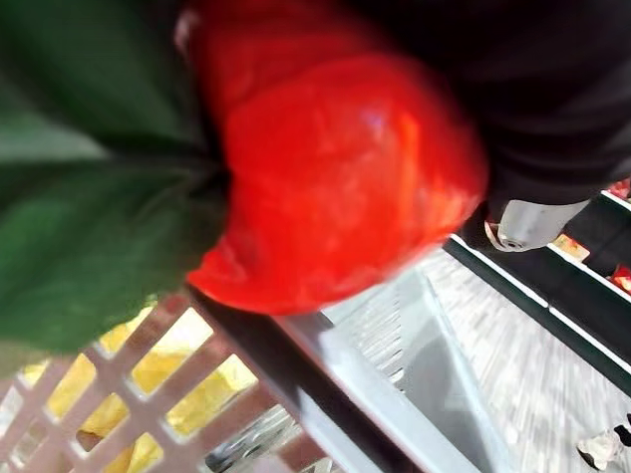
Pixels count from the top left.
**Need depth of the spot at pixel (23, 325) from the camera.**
About 2.0 inches.

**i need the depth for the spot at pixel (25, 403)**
Maybe 5.5 inches.

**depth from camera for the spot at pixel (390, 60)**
The camera is 2.1 inches from the spot at pixel (390, 60).

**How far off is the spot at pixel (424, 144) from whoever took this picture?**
About 2.2 inches.

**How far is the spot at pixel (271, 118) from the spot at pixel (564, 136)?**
They're about 2.2 inches apart.

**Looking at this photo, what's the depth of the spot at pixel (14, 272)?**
1.8 inches or so.

